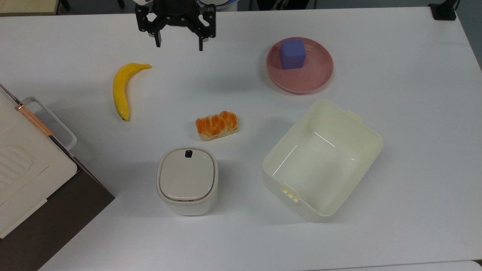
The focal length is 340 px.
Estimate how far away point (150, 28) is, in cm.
63.0
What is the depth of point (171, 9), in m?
0.549
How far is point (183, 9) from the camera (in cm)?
55.4
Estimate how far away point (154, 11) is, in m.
0.588
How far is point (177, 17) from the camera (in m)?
0.597
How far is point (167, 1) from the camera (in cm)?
53.5
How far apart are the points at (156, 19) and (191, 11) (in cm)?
8.5
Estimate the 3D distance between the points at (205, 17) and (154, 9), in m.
0.088
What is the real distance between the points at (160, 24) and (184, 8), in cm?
7.6
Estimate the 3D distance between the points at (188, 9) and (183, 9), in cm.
1.2
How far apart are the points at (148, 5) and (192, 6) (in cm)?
8.3
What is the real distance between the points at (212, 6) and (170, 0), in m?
0.092
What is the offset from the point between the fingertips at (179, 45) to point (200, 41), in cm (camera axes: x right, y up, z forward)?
4.6, 0.0, -2.8
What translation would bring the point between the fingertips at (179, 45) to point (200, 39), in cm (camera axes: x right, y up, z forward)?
4.6, 0.2, -3.3
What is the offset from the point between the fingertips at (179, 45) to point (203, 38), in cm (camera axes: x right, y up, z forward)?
5.1, 0.5, -2.9
